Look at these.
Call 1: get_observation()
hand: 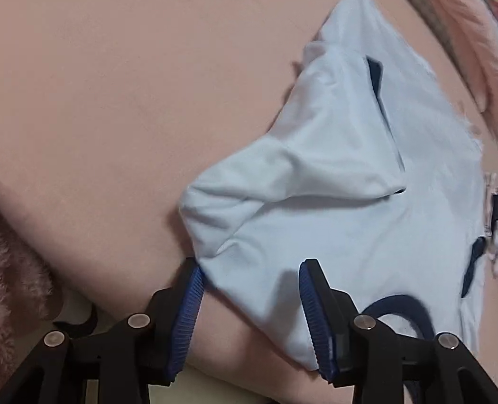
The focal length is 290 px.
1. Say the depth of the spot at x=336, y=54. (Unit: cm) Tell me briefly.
Looks like 17.5 cm.
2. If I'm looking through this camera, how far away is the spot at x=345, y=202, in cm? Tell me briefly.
It's 16.6 cm away.
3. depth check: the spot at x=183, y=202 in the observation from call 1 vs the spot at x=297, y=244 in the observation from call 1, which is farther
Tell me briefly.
Probably the spot at x=297, y=244 in the observation from call 1.
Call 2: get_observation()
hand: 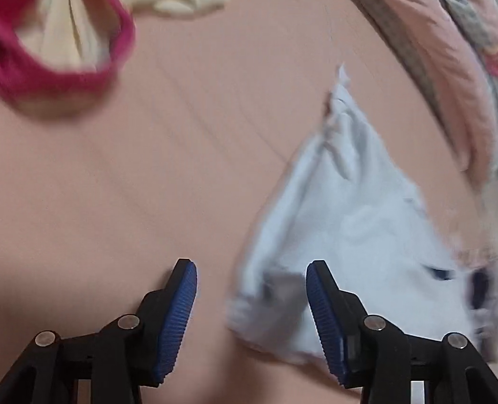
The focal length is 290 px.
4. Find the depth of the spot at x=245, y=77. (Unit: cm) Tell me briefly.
Maybe 19.0 cm.
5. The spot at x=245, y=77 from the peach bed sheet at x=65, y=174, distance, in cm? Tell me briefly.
approx 13.7 cm
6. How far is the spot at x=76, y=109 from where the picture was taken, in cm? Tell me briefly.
It's roughly 11.1 cm from the lens.
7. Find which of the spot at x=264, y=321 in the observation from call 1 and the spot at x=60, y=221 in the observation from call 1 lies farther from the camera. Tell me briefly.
The spot at x=264, y=321 in the observation from call 1 is deeper.
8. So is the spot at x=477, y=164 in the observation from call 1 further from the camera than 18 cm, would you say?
yes
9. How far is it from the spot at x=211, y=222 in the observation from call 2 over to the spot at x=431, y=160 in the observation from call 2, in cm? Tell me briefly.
About 47.5 cm.
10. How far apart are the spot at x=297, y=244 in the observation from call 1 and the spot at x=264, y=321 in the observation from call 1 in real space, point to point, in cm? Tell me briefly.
The distance is about 4.3 cm.
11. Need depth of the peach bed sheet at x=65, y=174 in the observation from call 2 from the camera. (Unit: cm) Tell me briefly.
10.2 cm or so.
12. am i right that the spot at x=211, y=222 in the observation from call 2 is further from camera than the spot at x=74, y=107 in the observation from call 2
yes
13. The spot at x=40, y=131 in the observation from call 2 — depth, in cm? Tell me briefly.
It's roughly 9.8 cm from the lens.
